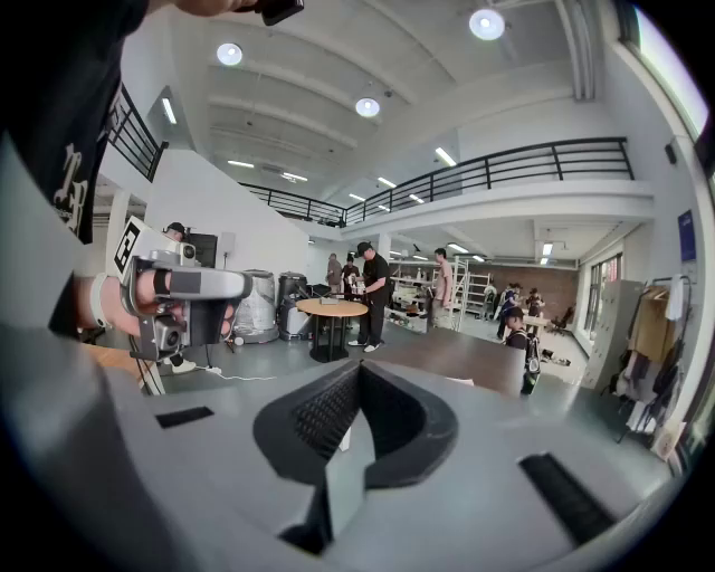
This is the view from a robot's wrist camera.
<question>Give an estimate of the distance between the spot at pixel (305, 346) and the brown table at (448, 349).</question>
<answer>2.16m</answer>
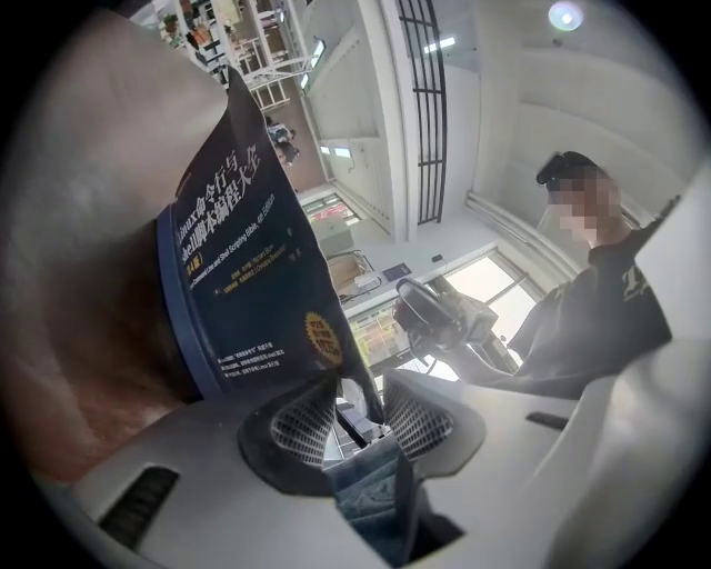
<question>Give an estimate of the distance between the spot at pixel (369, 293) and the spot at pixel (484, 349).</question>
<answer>2.03m</answer>
